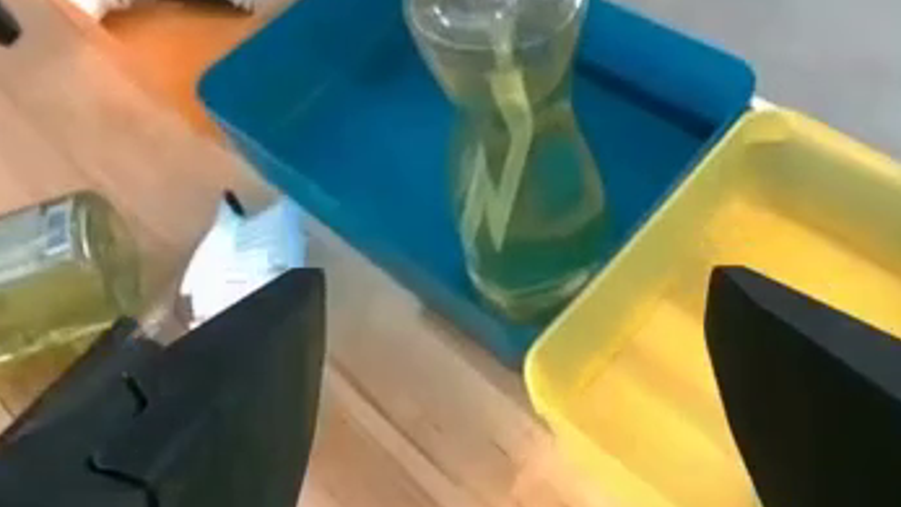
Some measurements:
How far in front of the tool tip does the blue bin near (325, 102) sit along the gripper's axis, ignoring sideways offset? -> 16.6 inches
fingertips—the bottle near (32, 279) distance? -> 14.7 inches
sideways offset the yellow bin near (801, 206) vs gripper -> right: 6.5 inches
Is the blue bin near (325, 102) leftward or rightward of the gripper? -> left
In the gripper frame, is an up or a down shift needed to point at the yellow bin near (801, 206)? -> down
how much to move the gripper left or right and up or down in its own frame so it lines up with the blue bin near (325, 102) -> left: 3.6 inches, down: 4.1 inches
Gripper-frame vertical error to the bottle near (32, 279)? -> down: 5.7 inches
